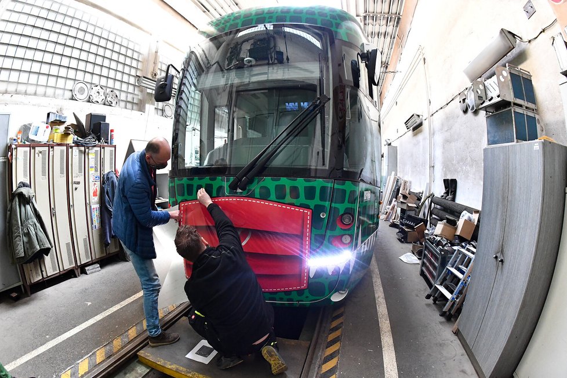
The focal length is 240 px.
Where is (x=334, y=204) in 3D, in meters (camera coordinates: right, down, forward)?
(0.45, 0.14, 2.10)

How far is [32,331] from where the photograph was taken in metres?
2.73

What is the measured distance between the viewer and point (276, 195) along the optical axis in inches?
82.6

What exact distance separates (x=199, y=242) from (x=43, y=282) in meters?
4.01

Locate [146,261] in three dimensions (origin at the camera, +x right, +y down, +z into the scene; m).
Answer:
(-1.32, 0.69, 2.28)

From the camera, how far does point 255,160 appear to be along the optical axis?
2.13 metres

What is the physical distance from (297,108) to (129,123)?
5.16 metres

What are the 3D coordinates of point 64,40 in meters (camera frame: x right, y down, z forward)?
(-4.44, -3.01, 4.79)

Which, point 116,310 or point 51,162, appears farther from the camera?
point 51,162

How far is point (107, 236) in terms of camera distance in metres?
4.48

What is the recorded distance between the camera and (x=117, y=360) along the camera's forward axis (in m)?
2.07

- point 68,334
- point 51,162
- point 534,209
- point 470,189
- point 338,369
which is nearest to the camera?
point 534,209

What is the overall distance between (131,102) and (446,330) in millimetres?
7634

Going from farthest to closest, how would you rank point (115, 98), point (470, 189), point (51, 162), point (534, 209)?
1. point (115, 98)
2. point (470, 189)
3. point (51, 162)
4. point (534, 209)

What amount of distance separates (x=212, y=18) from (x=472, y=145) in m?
6.78

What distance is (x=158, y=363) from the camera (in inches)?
79.5

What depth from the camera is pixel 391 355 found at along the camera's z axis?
2.29 metres

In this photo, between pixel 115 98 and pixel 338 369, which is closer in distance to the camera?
pixel 338 369

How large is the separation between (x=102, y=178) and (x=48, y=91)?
6.25 ft

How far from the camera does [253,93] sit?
96.0 inches

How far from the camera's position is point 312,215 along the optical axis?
2.09m

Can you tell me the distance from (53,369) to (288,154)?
289 centimetres

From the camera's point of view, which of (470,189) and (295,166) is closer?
(295,166)
